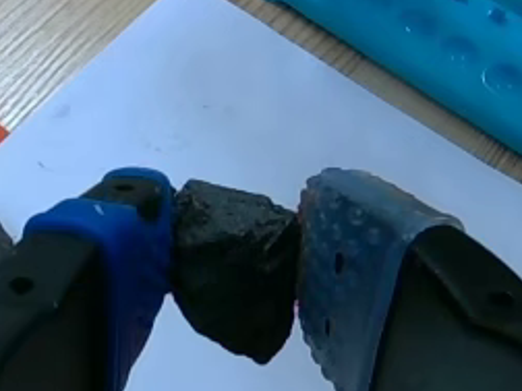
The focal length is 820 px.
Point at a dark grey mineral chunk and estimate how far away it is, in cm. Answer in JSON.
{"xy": [235, 241], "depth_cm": 13.8}
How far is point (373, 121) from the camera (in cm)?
34.2
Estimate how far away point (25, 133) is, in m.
0.34
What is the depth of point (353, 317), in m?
0.12
